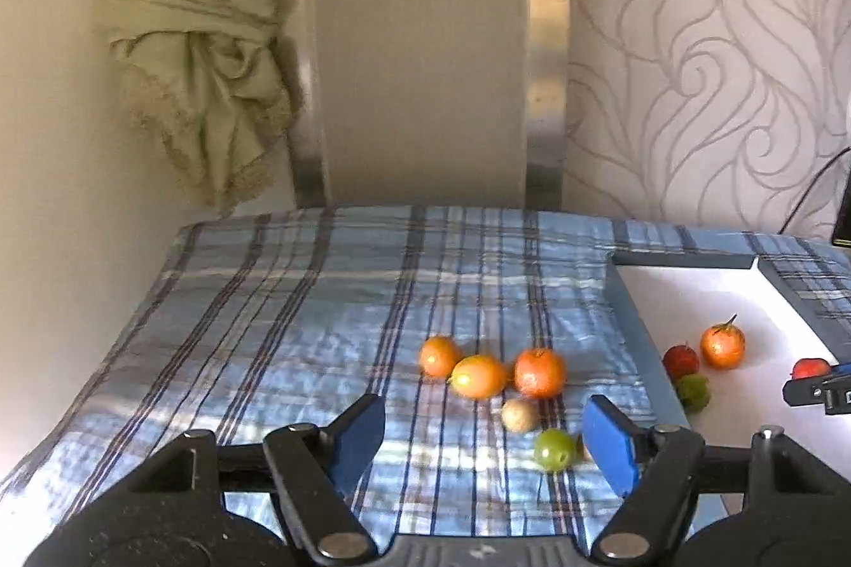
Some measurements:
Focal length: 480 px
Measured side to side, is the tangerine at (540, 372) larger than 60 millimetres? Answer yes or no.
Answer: no
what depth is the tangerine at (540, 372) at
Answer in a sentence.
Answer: From the lens, the tangerine at (540, 372) is about 323 millimetres away.
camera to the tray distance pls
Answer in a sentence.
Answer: The picture puts the tray at a depth of 428 millimetres.
